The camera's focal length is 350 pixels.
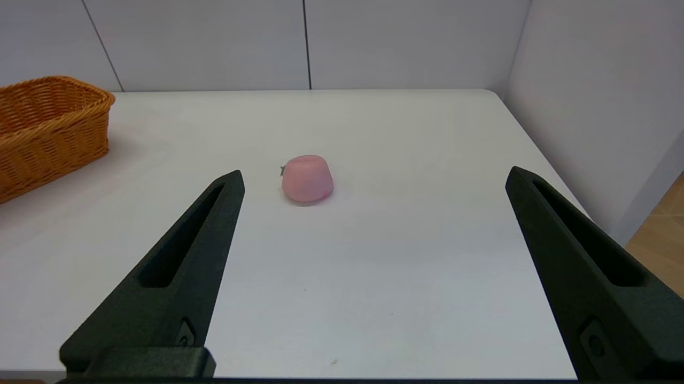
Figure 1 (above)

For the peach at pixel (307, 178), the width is 6.5 cm.
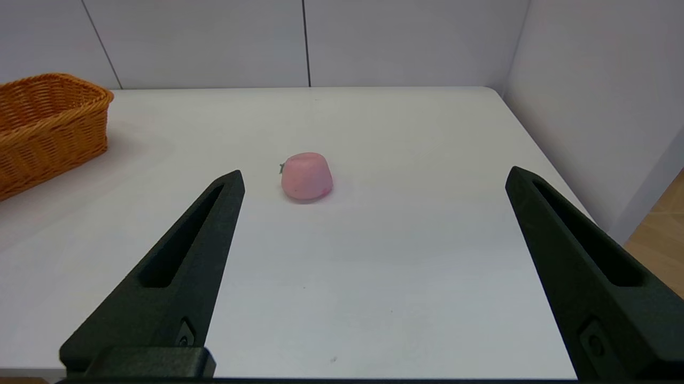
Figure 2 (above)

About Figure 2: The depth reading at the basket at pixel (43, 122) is 45.8 cm.
